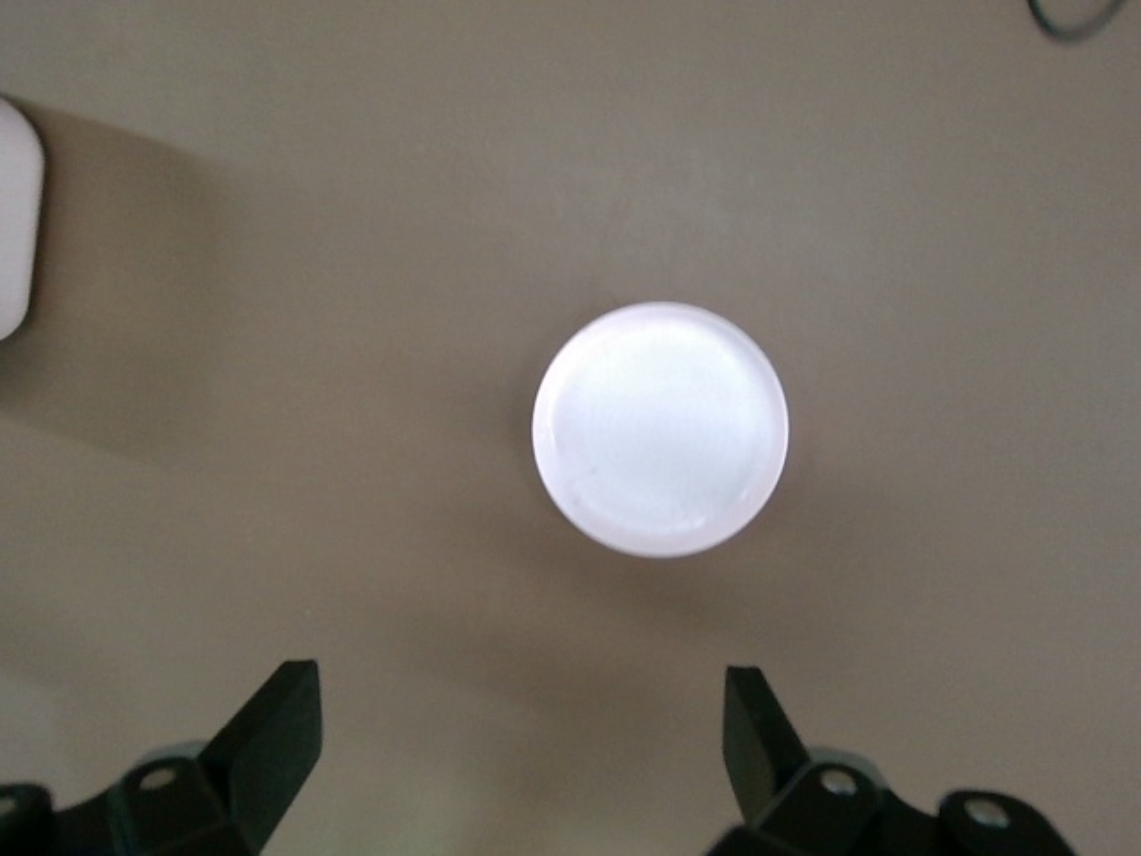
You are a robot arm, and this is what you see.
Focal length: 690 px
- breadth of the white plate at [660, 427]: 18.5 cm
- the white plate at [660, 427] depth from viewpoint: 51.5 cm
